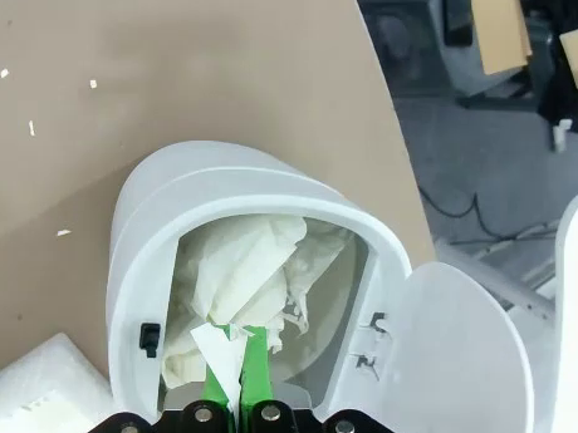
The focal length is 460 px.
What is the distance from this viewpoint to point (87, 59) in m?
0.24

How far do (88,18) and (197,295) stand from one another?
18.0cm

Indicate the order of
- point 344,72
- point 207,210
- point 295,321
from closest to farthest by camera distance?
point 207,210, point 295,321, point 344,72

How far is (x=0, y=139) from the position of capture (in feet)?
0.78

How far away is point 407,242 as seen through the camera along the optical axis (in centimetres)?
36.4

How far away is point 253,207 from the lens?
0.16m

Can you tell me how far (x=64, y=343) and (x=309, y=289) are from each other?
18.3 cm

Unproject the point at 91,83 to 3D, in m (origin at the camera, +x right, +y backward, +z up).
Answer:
(-0.117, -0.247, 0.081)

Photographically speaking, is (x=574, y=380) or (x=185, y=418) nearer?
(x=185, y=418)

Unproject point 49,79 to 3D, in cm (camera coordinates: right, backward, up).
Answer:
(-14.0, -23.7, 8.3)

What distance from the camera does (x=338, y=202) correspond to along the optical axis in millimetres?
179

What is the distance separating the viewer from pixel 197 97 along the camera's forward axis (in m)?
0.27

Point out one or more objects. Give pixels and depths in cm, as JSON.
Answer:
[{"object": "crumpled paper", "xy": [243, 269], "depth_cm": 17.7}, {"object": "round white bin", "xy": [135, 255], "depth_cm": 15.4}]

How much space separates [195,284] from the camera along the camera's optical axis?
0.17m

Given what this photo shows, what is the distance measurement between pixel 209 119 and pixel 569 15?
1.09 m

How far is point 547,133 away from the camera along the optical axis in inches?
63.52

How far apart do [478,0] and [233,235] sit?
0.92 metres

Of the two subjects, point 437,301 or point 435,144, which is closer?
point 437,301
